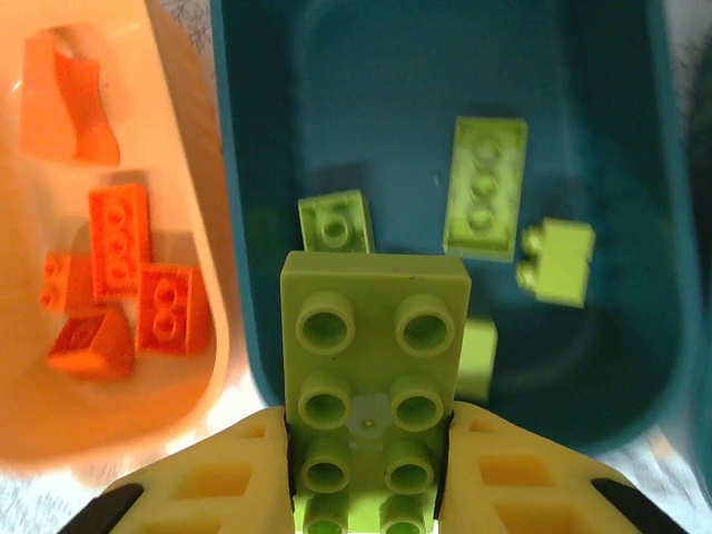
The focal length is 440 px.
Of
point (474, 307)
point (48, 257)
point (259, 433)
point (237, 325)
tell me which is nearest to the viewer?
point (259, 433)

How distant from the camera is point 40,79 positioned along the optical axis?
0.764 ft

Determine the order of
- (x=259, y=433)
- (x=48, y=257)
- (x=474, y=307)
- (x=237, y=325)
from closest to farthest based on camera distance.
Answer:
(x=259, y=433) → (x=237, y=325) → (x=474, y=307) → (x=48, y=257)

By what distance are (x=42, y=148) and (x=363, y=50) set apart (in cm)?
18.0

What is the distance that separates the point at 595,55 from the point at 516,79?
0.036 m

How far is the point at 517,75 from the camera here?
8.34 inches

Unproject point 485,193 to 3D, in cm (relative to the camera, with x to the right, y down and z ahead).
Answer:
(5.9, -3.5, 20.4)

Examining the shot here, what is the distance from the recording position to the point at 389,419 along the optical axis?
0.081 meters

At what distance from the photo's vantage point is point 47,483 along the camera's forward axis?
27.8 centimetres

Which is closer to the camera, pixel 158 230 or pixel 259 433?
pixel 259 433

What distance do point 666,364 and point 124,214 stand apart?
0.266m

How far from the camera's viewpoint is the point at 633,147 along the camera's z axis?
0.166 metres

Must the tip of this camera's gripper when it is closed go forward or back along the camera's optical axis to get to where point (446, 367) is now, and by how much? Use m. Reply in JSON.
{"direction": "back", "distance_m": 0.017}

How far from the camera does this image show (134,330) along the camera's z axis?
0.255 metres

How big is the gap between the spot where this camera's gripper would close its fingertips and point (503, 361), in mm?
139

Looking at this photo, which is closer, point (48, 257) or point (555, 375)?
point (555, 375)

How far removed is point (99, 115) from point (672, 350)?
12.05 inches

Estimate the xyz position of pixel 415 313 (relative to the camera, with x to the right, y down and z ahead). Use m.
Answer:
(0.009, 0.007, 0.069)

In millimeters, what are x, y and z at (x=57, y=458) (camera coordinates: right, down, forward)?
(-142, 90, 201)

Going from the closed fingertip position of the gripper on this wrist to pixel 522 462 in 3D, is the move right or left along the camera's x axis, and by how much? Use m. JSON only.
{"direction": "right", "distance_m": 0.025}

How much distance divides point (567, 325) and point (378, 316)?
167 mm

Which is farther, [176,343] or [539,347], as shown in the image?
[176,343]

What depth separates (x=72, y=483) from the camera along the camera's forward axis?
274 millimetres

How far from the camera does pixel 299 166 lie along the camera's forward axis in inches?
8.96

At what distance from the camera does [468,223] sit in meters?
0.206

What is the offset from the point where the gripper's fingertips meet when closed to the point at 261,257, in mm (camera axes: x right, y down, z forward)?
(-43, -39, 92)

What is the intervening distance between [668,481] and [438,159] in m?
0.190
